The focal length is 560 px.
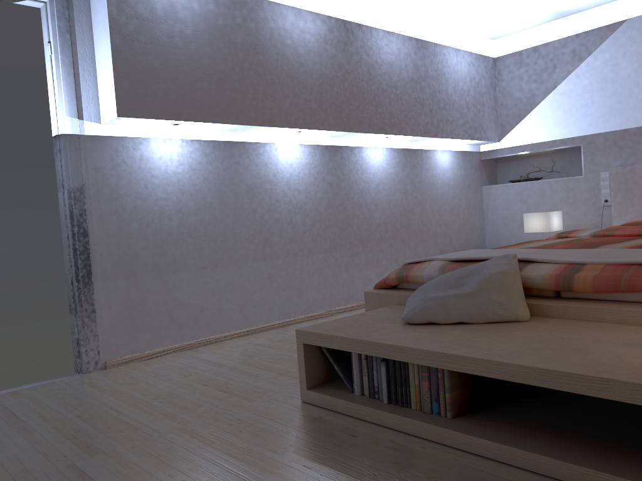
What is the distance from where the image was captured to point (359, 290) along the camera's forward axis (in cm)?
449

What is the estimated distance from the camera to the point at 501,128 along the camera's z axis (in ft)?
18.1

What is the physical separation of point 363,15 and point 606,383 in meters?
3.56

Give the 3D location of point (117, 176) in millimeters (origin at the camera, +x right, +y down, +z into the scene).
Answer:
(-1165, -364, 3184)

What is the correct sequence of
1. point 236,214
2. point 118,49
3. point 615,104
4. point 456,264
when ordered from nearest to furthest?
point 456,264 < point 118,49 < point 236,214 < point 615,104

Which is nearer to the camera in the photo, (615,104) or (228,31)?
(228,31)

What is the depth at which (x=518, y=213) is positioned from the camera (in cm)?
546

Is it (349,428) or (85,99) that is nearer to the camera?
(349,428)

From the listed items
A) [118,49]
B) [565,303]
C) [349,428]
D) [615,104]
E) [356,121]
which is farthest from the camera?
[615,104]

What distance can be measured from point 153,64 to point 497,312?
2.27 m

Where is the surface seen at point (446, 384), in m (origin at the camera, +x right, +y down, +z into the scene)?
(0.42, 0.48, 1.85)

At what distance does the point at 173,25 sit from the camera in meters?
3.19

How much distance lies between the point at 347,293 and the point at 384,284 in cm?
152

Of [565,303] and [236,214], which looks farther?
[236,214]

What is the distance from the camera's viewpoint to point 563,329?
6.39 ft

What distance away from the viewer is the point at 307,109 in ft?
12.7

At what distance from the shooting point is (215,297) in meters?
3.60

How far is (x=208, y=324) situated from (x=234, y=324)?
20 cm

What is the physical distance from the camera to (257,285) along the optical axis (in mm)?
3819

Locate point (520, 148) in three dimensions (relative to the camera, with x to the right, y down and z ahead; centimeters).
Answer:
(193, -89, 539)

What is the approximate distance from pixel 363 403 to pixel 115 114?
79.1 inches

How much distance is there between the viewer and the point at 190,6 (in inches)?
129

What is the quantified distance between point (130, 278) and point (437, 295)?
1.86 m
